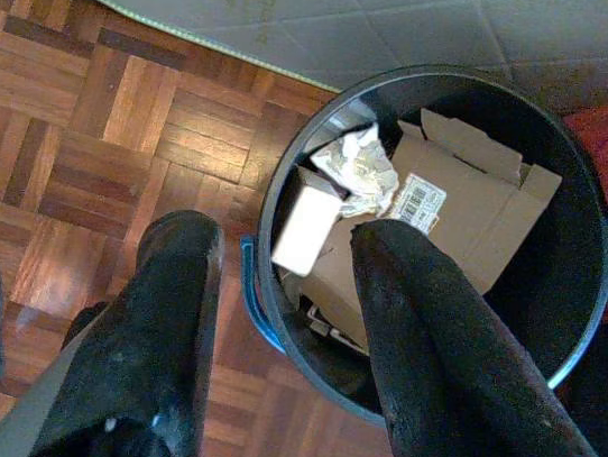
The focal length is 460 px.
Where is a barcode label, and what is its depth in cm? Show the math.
Position in the image: (420, 200)
Endpoints: (399, 194), (436, 213)
Apparent span = sqrt((436 - 399)^2 + (213 - 194)^2) = 42 px
Actual span: about 4.0 cm
Depth = focal length * actual span / apparent span = 460 * 4.0 / 42 = 43.8 cm
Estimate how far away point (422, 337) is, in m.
0.068
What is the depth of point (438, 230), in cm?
43.8
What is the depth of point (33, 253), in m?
0.605
